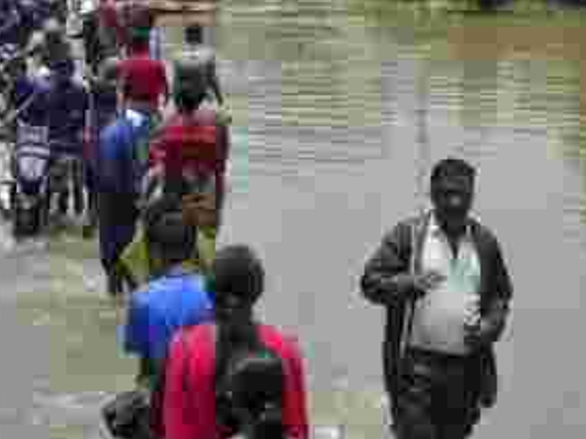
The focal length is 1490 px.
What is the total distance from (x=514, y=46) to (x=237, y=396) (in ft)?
102

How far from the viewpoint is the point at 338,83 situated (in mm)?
24397

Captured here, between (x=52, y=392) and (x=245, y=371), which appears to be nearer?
(x=245, y=371)

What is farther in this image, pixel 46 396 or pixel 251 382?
pixel 46 396

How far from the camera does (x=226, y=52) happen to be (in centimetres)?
3055

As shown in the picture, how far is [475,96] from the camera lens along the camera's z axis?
23.1 meters

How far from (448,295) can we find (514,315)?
14.4 ft

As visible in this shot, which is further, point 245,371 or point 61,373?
point 61,373

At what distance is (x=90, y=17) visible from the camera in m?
20.5

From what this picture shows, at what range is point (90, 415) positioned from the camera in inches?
298

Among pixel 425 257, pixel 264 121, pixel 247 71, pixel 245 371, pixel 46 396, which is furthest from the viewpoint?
pixel 247 71

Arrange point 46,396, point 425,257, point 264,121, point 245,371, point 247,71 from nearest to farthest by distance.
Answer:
point 245,371 → point 425,257 → point 46,396 → point 264,121 → point 247,71

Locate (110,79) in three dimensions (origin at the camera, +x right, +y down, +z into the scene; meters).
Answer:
(-1.42, -1.09, 11.61)

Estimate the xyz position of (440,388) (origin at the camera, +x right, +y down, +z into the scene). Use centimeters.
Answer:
(57, 66, 604)

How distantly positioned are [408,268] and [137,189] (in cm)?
338

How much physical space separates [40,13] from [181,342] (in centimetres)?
1783

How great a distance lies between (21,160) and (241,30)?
26897 mm

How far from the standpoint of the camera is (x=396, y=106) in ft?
69.7

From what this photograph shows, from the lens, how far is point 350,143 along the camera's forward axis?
17.4m

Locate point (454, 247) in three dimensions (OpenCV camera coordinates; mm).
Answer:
(614, 106, 5863)

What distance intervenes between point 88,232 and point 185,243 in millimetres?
6763

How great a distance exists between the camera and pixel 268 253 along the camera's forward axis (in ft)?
38.0

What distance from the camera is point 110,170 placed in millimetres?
8828
